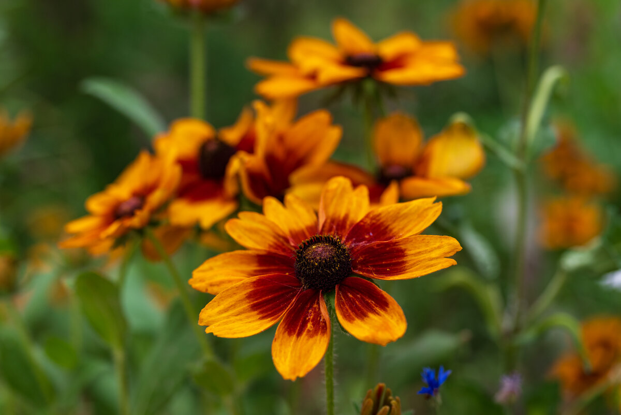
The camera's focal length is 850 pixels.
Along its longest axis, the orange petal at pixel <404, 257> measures 33 mm.
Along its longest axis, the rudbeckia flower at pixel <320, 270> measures 80 mm.
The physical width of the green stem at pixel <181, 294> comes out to 3 mm.
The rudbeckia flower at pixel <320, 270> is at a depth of 256 mm.
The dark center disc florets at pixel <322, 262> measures 17 mm across.
